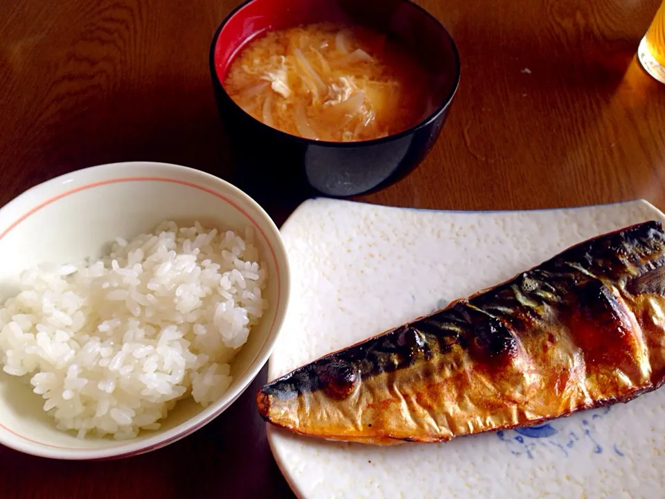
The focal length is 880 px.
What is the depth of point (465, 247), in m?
0.394
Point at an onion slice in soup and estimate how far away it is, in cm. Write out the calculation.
Location: (309, 71)
Endpoints: (294, 48), (324, 93)
Span in pixels = √((324 - 294)² + (93 - 48)²) = 54 px
Real span ≈ 2.5 cm
Distance from the camera = focal length × real span / span in pixels = 880 × 2.5 / 54 = 40.7 cm
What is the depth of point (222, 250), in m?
0.359
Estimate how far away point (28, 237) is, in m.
0.345
